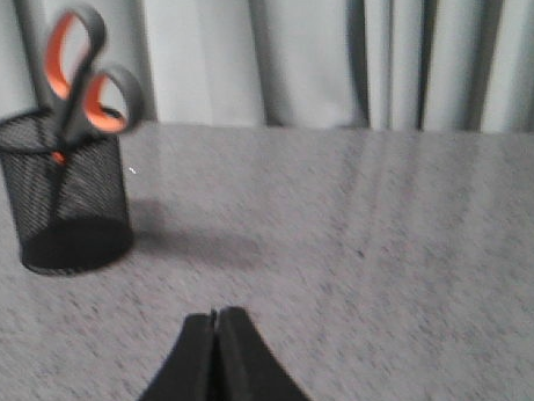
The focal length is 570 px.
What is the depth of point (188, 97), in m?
0.660
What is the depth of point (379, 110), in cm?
63.0
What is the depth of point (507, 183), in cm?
48.0
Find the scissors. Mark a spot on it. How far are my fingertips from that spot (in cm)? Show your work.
Where the fingertips would meet: at (222, 353), depth ~ 11.7 cm
Scissors: at (81, 115), depth ~ 33.5 cm
Forward = object depth - fingertip depth = 33.5 - 11.7 = 21.8 cm
Right of the fingertips ~ -8.2 cm
Down from the fingertips ~ -8.1 cm
Total distance = sqrt(forward**2 + right**2 + down**2) = sqrt(21.8**2 + (-8.2)**2 + (-8.1)**2) = 24.7 cm
